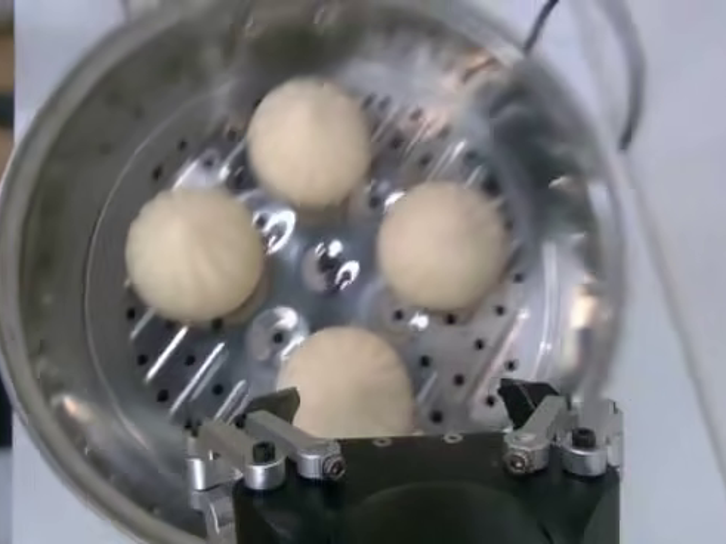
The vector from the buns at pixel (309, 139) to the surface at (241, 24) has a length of 3.4 in.
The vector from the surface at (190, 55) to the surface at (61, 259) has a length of 5.4 in.
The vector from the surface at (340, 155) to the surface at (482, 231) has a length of 3.5 in.
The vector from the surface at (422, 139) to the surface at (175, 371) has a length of 8.3 in.
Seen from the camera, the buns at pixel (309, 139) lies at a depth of 10.6 in.
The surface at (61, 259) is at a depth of 10.5 in.
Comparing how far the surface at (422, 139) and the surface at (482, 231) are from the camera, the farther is the surface at (422, 139).
